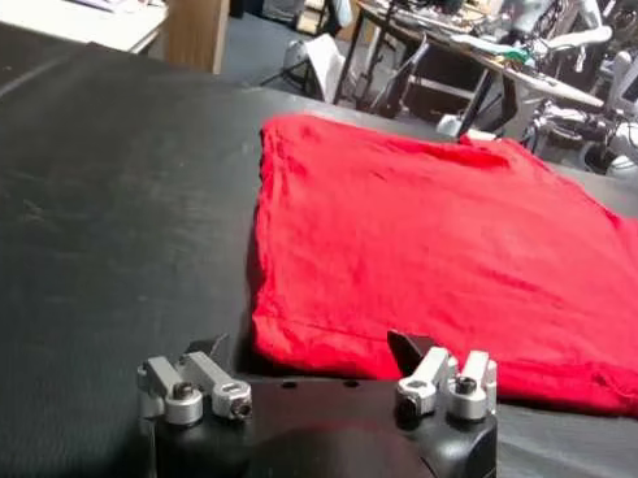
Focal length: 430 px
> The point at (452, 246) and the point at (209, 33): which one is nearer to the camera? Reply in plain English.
The point at (452, 246) is closest.
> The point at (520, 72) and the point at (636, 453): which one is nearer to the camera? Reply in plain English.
The point at (636, 453) is closest.
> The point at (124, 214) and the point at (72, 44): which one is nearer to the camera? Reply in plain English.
The point at (124, 214) is closest.
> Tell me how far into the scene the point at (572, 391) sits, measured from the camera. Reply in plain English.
I'd say 27.1 cm.
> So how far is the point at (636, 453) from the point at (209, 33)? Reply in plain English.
Roughly 103.9 cm in a straight line.
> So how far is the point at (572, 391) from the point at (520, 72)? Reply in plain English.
It comes to 175.9 cm.
